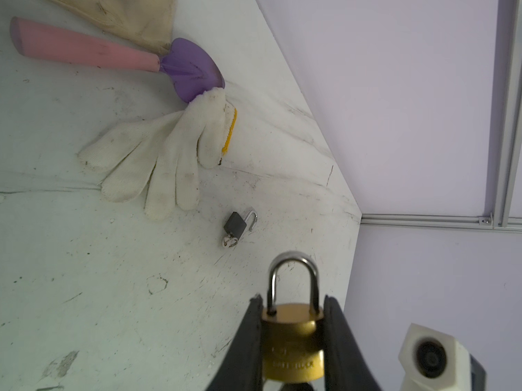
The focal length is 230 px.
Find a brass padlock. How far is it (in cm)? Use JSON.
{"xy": [292, 322], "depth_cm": 7.7}
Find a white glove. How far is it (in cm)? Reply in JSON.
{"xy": [184, 136], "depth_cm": 27.7}
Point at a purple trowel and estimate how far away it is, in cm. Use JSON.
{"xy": [43, 41], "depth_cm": 18.4}
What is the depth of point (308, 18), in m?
0.44
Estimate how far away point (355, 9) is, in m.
0.41
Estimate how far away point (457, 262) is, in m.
0.67
